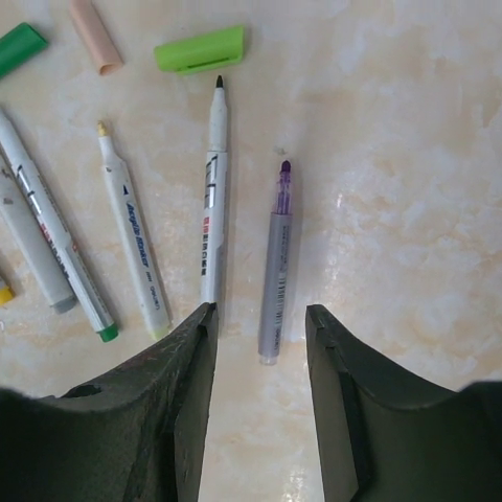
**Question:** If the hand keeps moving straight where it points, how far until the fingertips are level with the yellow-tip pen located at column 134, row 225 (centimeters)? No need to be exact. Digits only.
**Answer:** 6

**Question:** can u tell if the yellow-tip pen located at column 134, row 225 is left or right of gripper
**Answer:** left

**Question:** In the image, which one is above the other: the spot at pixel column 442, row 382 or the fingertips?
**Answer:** The fingertips.

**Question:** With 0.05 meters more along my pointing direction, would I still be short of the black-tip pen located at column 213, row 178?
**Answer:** Yes.

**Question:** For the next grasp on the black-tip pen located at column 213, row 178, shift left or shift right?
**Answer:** left

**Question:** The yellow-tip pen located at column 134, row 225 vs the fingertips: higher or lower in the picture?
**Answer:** Higher.

